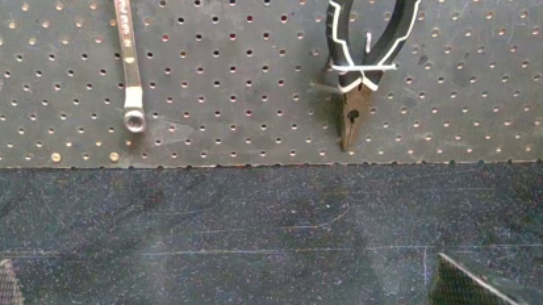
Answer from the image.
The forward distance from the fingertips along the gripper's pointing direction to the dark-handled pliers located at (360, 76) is 22.5 cm.
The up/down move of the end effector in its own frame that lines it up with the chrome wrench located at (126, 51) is 2.2 cm down.
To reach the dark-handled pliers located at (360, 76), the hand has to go right.
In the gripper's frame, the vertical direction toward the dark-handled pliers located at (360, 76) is down.
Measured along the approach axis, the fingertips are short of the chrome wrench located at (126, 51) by 24.1 cm.
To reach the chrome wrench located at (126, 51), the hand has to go left.
